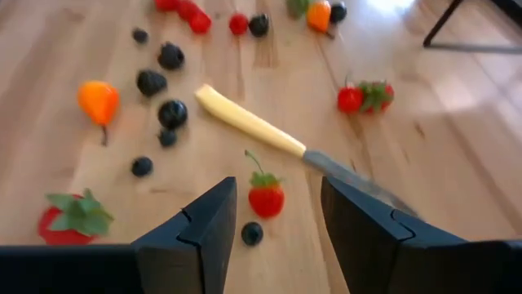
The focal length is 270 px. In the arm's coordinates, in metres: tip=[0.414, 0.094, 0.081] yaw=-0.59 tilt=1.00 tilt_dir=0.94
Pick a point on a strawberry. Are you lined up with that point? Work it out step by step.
Strawberry: pixel (265, 194)
Where the gripper would land if lowered vertically: (266, 249)
Offset right in the image ≈ -0.001 m
Offset up in the image ≈ 0.033 m
Image right, in the arm's axes = (cos(yaw), sin(yaw)) = (cos(-0.59), sin(-0.59)) = (0.831, -0.556)
Image up, in the arm's axes = (-sin(yaw), cos(yaw)) = (0.556, 0.831)
Move = offset right × image right + offset up × image up = -0.001 × (0.831, -0.556) + 0.033 × (0.556, 0.831) = (0.018, 0.028) m
New position = tip + move = (0.414, 0.094) + (0.018, 0.028) = (0.432, 0.122) m
Length of the move = √(0.018² + 0.028²) = 0.033 m
Lined up (within 0.02 m)? 0.033 ≥ 0.02, so no
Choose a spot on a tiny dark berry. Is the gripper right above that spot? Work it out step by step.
Tiny dark berry: pixel (253, 229)
Where the gripper would land if lowered vertically: (266, 249)
Offset right in the image ≈ -0.009 m
Offset up in the image ≈ 0.011 m
Image right, in the arm's axes = (cos(yaw), sin(yaw)) = (cos(-0.59), sin(-0.59)) = (0.831, -0.556)
Image up, in the arm's axes = (-sin(yaw), cos(yaw)) = (0.556, 0.831)
Move = offset right × image right + offset up × image up = -0.009 × (0.831, -0.556) + 0.011 × (0.556, 0.831) = (-0.001, 0.014) m
New position = tip + move = (0.414, 0.094) + (-0.001, 0.014) = (0.413, 0.108) m
Length of the move = √((-0.001)² + 0.014²) = 0.014 m
Lined up (within 0.02 m)? 0.014 < 0.02, so yes
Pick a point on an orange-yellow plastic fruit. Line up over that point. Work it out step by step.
Orange-yellow plastic fruit: pixel (99, 96)
Where the gripper would land if lowered vertically: (266, 249)
Offset right in the image ≈ -0.133 m
Offset up in the image ≈ 0.103 m
Image right, in the arm's axes = (cos(yaw), sin(yaw)) = (cos(-0.59), sin(-0.59)) = (0.831, -0.556)
Image up, in the arm's axes = (-sin(yaw), cos(yaw)) = (0.556, 0.831)
Move = offset right × image right + offset up × image up = -0.133 × (0.831, -0.556) + 0.103 × (0.556, 0.831) = (-0.053, 0.160) m
New position = tip + move = (0.414, 0.094) + (-0.053, 0.160) = (0.361, 0.254) m
Length of the move = √((-0.053)² + 0.160²) = 0.169 m
Already lined up (within 0.02 m)? 0.169 ≥ 0.02, so no
